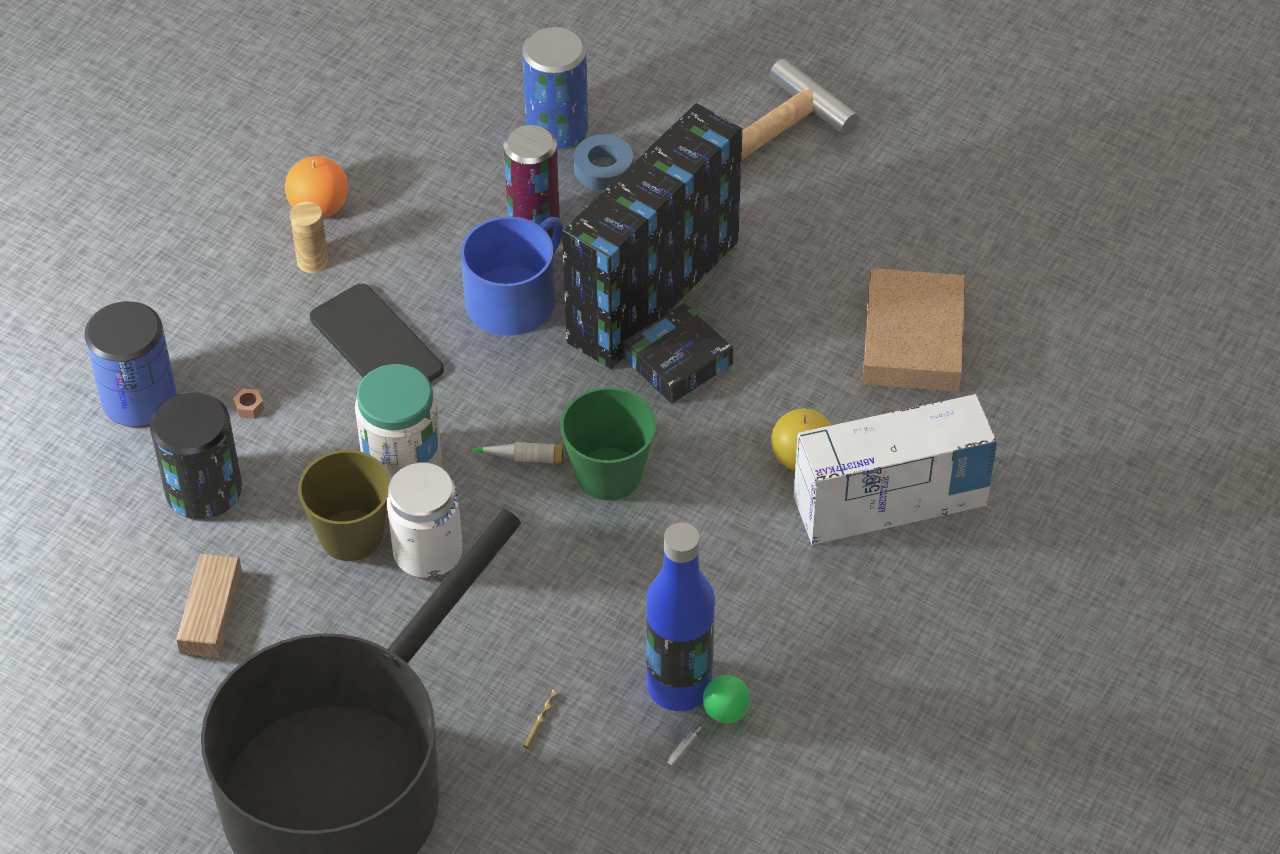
Quick one: depth of the cylinder seen at x=309, y=237 (m)? Return JSON.
Answer:
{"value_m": 2.86}
How far is the can seen at x=196, y=455 from where the picture was taken (m)? Return JSON.
Answer:
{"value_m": 2.63}
How far does the camera sit from point x=960, y=493 (m)? Return JSON.
Answer:
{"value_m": 2.69}
Report the depth value at point x=884, y=333. Use m. Return JSON.
Answer:
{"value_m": 2.81}
Work out how far the cup seen at x=608, y=440 is from the camera's viewpoint. Use m. Return JSON.
Answer:
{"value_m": 2.75}
